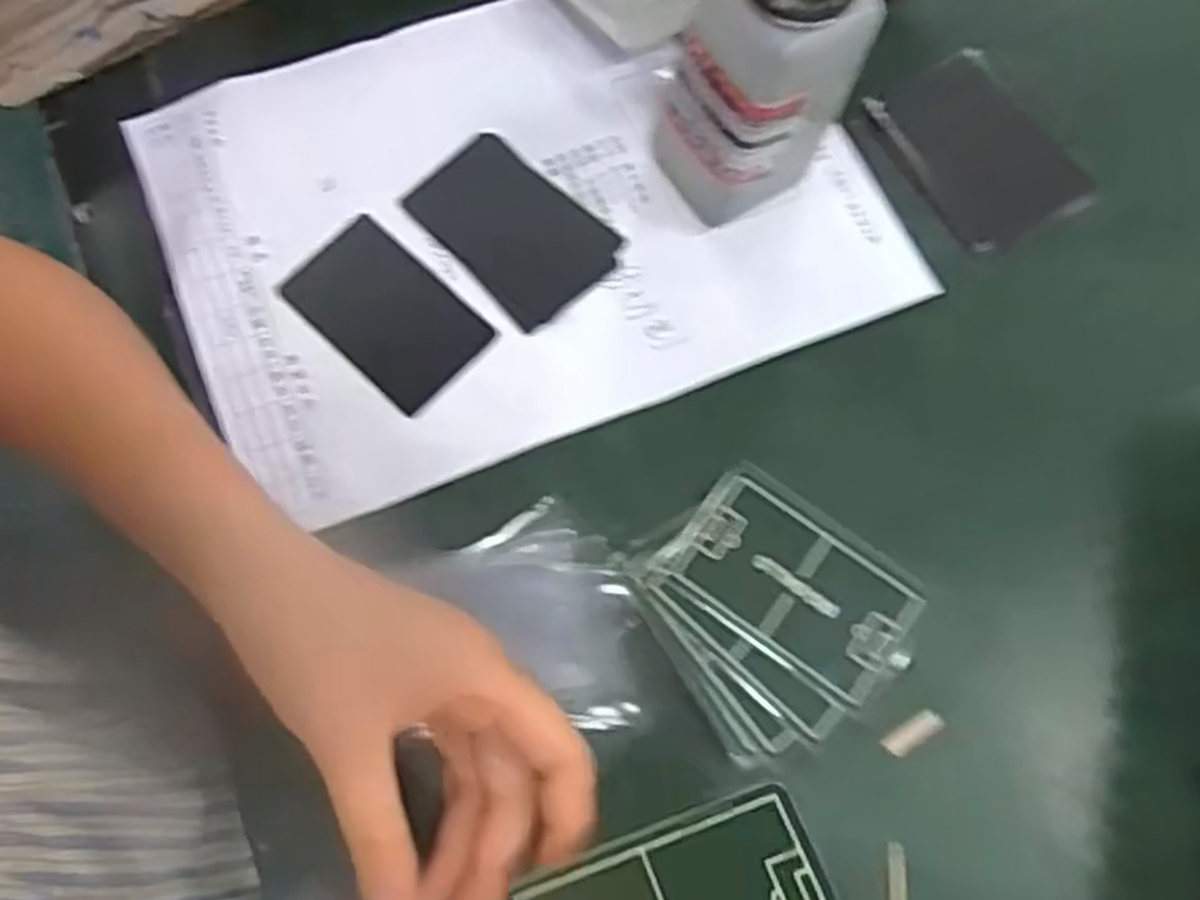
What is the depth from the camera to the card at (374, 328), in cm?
40.6
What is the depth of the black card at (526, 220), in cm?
41.7
